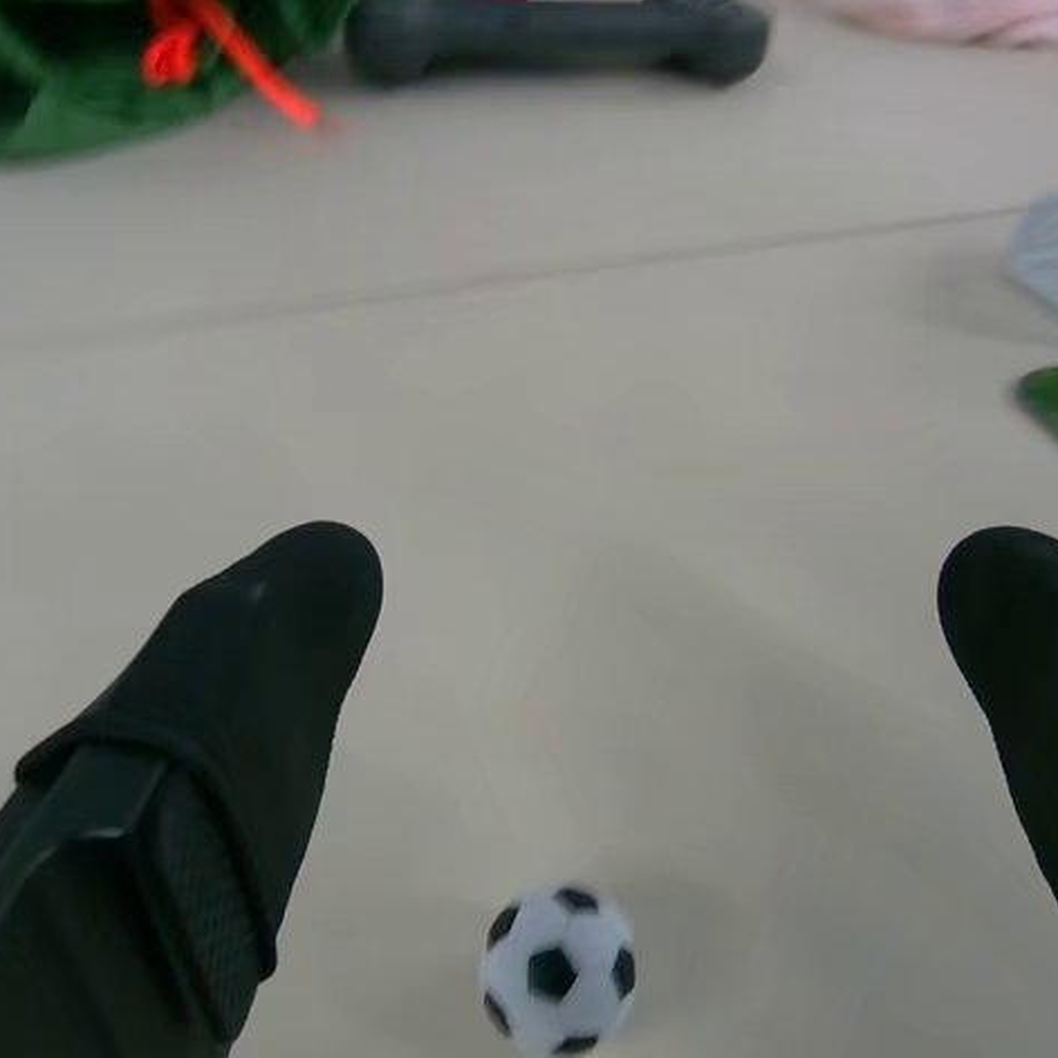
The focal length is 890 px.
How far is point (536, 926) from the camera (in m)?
0.121
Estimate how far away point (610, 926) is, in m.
0.122
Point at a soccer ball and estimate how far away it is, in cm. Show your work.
Position in the image: (557, 969)
Opposite edges: (480, 970), (633, 970)
Span in the image = 633 - 480 = 153 px
Actual span ~ 2.0 cm
Distance from the camera = focal length * actual span / span in the image = 890 * 2.0 / 153 = 11.6 cm
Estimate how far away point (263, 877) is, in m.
0.069
